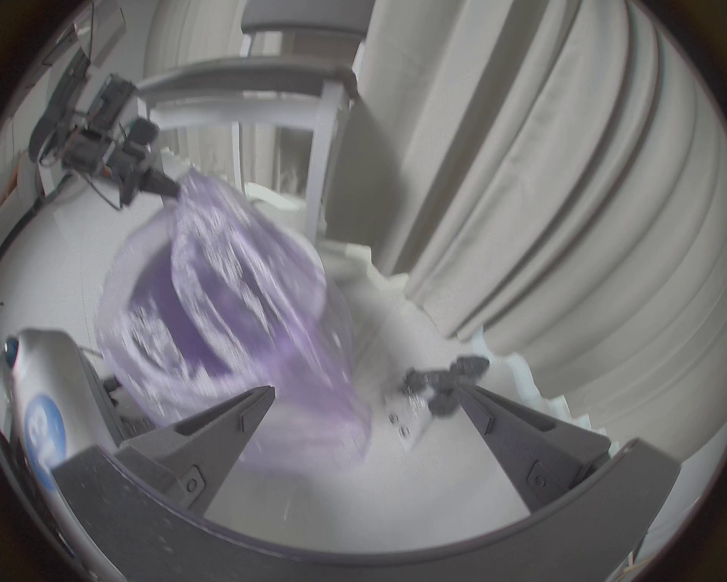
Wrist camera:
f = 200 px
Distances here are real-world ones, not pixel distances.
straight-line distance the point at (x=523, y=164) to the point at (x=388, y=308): 43.5 cm
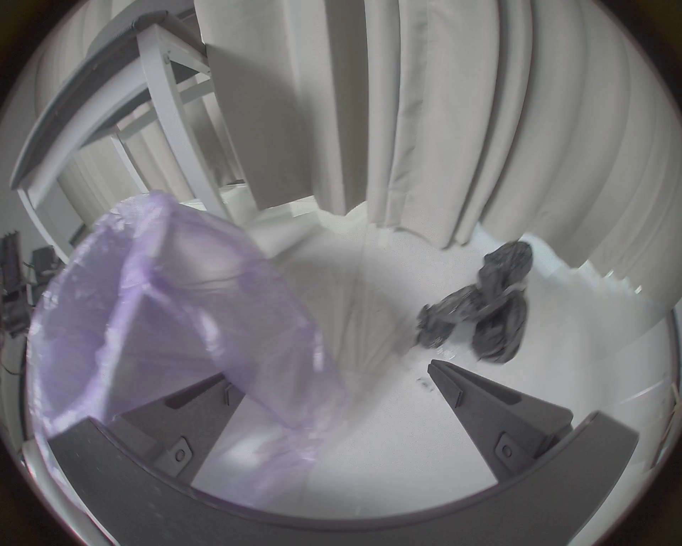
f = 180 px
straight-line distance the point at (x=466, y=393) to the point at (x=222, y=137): 76.8 cm
